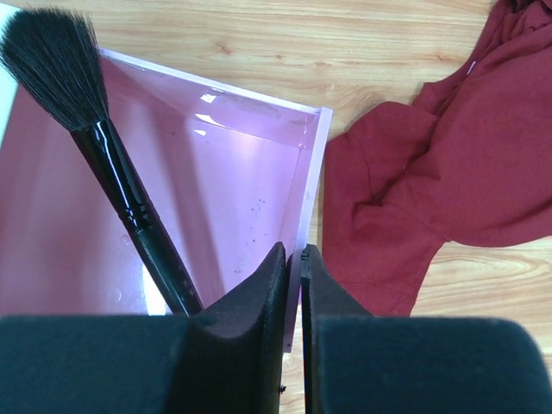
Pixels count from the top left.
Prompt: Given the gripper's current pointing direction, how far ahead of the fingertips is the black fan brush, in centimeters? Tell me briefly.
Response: About 3.9 cm along the axis.

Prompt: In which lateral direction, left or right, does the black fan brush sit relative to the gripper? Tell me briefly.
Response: That's left.

